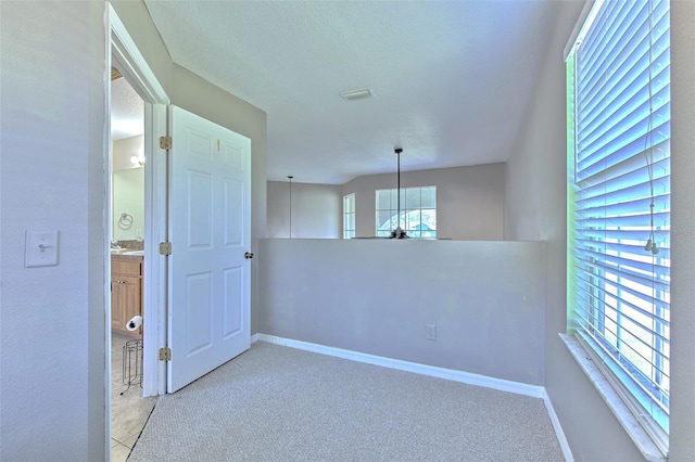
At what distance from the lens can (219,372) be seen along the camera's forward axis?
2.51 meters

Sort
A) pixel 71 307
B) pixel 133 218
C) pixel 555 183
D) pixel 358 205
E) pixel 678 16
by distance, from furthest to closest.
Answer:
1. pixel 358 205
2. pixel 133 218
3. pixel 555 183
4. pixel 71 307
5. pixel 678 16

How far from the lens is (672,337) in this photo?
2.30 feet

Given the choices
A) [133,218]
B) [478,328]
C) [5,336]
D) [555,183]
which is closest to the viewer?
[5,336]

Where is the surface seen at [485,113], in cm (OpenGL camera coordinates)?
(145, 123, -319)

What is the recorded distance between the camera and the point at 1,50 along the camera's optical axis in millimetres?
938

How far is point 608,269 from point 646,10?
82cm

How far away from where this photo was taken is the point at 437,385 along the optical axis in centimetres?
235

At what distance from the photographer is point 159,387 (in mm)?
2182

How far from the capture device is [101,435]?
4.25 ft

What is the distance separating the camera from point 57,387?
1.07m

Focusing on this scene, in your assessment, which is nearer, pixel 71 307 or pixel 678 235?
pixel 678 235

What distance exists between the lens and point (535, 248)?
2186 millimetres

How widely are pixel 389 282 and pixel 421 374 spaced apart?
794mm

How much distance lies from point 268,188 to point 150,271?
604cm

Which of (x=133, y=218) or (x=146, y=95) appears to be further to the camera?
(x=133, y=218)

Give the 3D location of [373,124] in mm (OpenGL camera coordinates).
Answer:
(300, 1258, -3592)

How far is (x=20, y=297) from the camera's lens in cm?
98

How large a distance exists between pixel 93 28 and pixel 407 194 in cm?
588

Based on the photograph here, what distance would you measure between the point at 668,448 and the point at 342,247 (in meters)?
2.37

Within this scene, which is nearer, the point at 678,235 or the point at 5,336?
the point at 678,235

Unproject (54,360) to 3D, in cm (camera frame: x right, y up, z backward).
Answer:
(-102, -45, -107)

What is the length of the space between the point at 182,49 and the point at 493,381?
3.38 meters
